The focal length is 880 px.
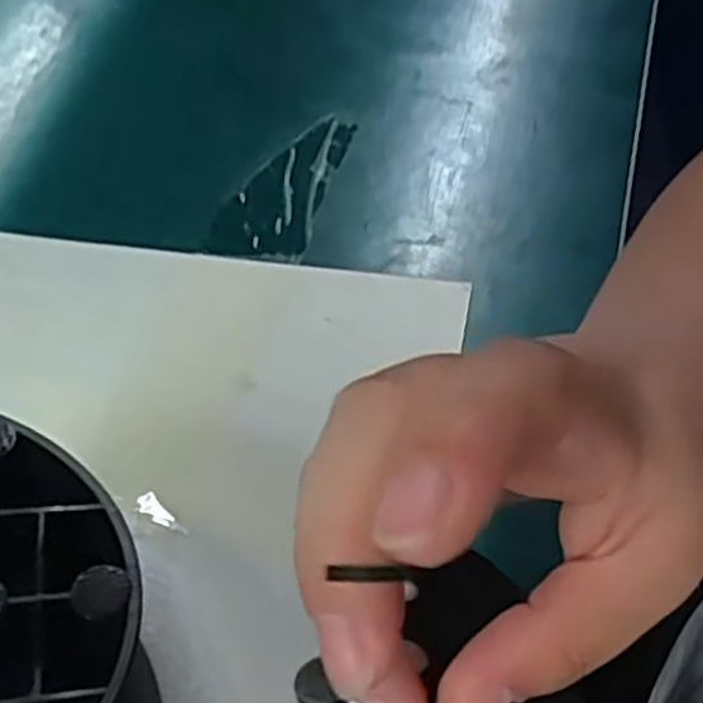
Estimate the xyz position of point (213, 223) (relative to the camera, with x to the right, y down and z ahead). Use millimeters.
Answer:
(-57, -53, 402)

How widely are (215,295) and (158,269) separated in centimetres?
2.9

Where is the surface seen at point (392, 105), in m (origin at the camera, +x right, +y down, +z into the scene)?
(0.022, -0.112, 0.429)

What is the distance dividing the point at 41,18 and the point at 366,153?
196 mm

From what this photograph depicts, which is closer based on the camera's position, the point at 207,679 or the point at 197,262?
the point at 207,679

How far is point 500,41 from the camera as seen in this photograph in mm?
445

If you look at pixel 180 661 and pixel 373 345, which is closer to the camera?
pixel 180 661

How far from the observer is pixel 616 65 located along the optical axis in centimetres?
44.0

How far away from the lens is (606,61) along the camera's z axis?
0.440 meters

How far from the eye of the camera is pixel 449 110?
0.423 meters

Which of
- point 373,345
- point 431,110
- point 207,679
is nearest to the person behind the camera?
point 207,679

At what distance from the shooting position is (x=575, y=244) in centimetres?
37.5

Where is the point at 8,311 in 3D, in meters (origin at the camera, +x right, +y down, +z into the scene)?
(-0.136, -0.013, 0.381)

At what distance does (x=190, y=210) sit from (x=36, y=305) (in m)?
0.077

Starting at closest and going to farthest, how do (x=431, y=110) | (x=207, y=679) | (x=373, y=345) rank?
(x=207, y=679) → (x=373, y=345) → (x=431, y=110)

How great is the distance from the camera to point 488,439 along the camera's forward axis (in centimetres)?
11.0

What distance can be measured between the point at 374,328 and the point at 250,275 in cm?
5.9

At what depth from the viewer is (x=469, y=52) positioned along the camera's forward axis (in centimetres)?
44.3

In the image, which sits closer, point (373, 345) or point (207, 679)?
point (207, 679)

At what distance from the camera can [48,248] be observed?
40.1cm

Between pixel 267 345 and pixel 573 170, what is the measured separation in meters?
0.158

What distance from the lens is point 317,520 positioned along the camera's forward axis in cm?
13.5

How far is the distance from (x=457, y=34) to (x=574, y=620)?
13.99 inches
